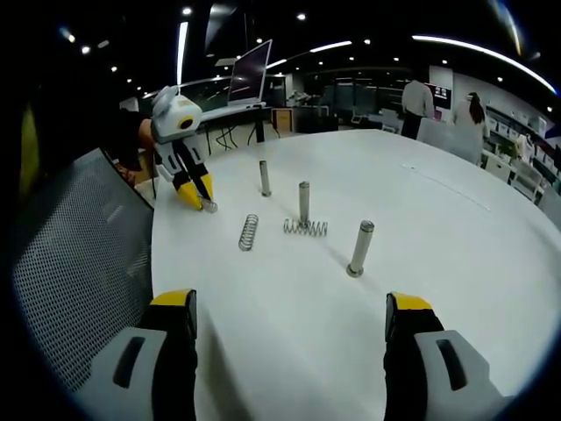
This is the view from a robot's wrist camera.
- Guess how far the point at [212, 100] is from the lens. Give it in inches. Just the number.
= 161.1
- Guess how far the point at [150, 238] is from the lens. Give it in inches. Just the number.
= 9.6
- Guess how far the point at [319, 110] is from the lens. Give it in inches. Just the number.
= 160.0
